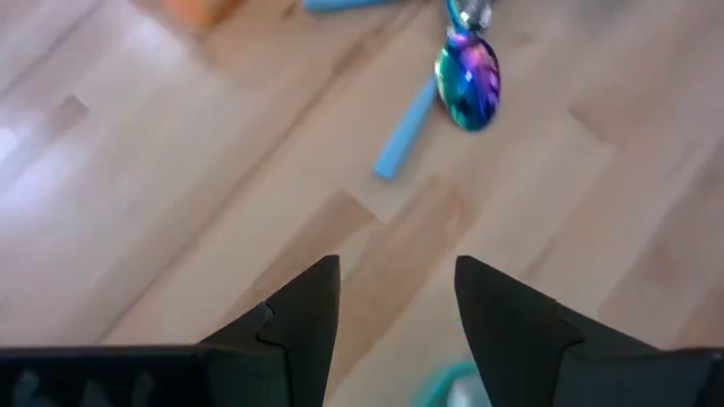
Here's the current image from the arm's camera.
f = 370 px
What distance is the blue handle at column 404, row 128 from the robot's fingertips?
1) 25 cm
2) 59 cm
3) 38 cm
4) 16 cm
4
Break down the path from the hand to the iridescent spoon at column 470, row 83 into its three gripper-frame parts.
1) right by 6 cm / down by 5 cm / forward by 16 cm
2) right by 6 cm / up by 5 cm / forward by 16 cm
3) left by 6 cm / down by 5 cm / forward by 16 cm
4) left by 6 cm / up by 5 cm / forward by 16 cm
2
